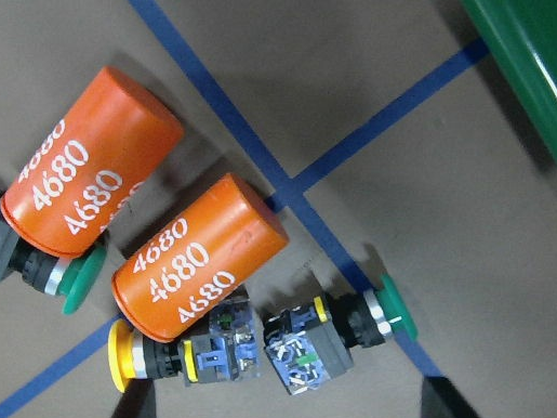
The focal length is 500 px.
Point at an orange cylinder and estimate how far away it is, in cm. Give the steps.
Pixel: (116, 134)
Edge pixels: (28, 241), (150, 93)
Apparent span = √((150 − 28)² + (241 − 93)²) = 192 px
Actual span ≈ 8.6 cm
Distance from the camera = focal length × actual span / apparent span = 500 × 8.6 / 192 = 22.4 cm
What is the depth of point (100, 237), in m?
0.268
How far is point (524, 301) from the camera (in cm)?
29.5
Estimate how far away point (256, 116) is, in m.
0.256
